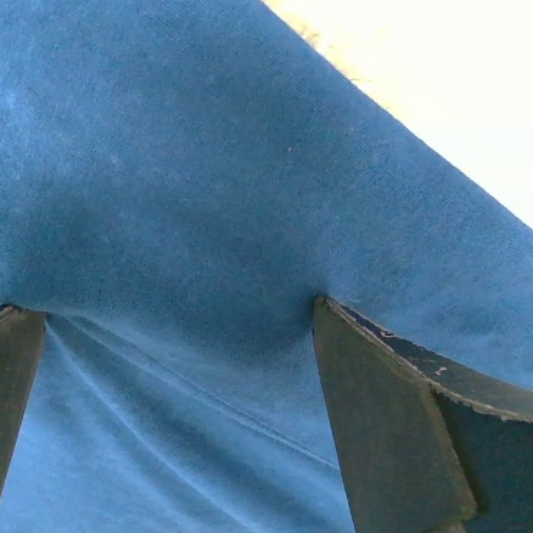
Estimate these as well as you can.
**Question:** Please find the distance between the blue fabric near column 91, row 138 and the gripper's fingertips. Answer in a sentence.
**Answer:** It's 57 millimeters.

